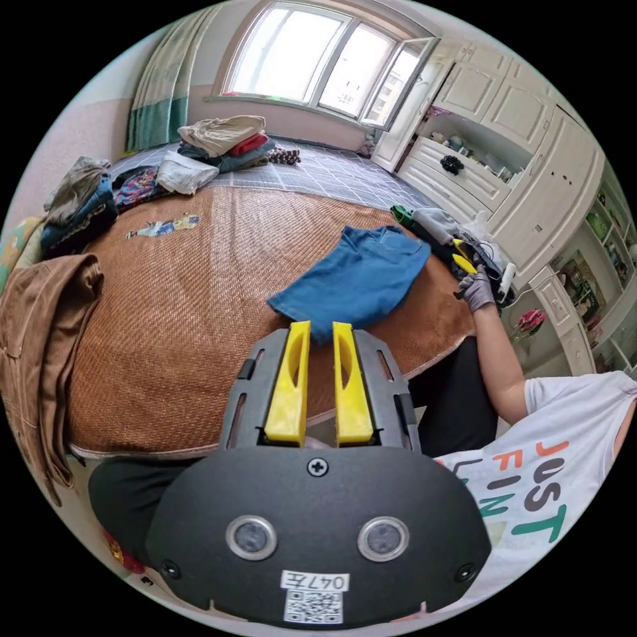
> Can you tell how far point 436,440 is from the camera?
Seen from the camera, point 436,440 lies at a depth of 57.0 centimetres.
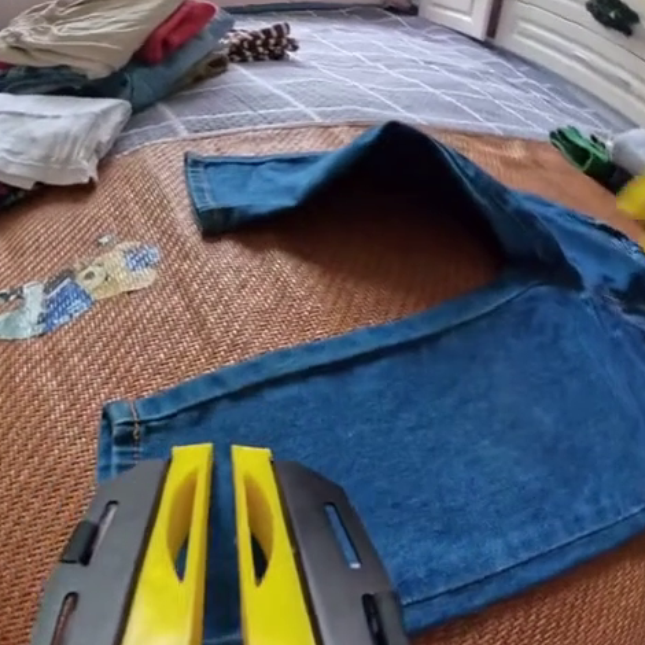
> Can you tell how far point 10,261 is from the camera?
Seen from the camera, point 10,261 lies at a depth of 49.2 centimetres.
